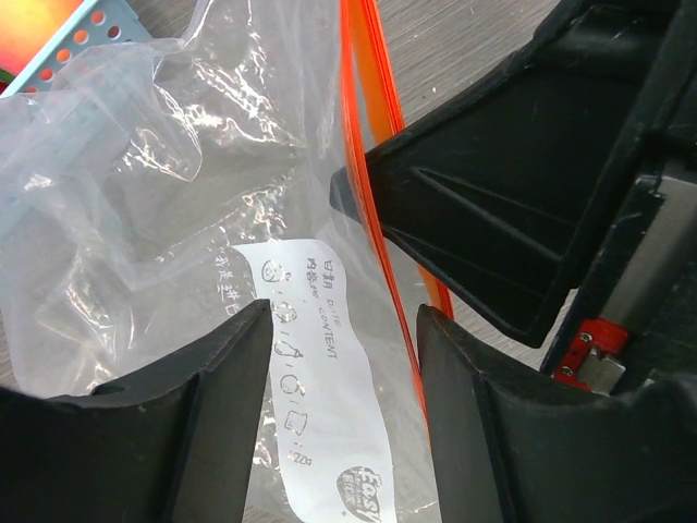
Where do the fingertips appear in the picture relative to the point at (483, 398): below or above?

above

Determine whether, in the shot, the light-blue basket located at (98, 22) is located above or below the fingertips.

above

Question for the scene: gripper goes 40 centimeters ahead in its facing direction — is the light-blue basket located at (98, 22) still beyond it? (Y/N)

N

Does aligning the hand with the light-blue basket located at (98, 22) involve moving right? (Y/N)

N

